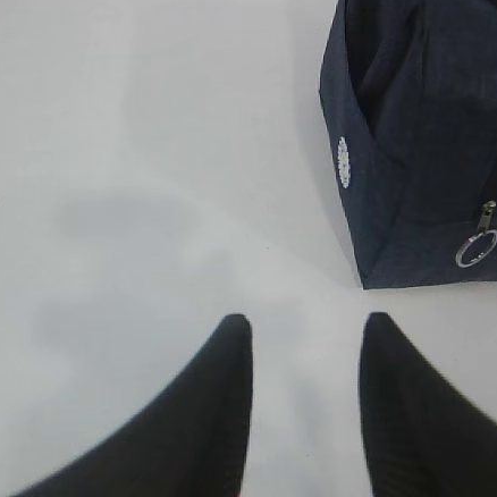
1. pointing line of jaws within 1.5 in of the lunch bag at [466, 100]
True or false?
False
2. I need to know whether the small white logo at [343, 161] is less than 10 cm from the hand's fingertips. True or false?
False
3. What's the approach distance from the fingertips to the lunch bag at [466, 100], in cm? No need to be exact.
About 17 cm
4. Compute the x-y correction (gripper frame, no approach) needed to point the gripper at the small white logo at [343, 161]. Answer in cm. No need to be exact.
Right: 3 cm and down: 4 cm
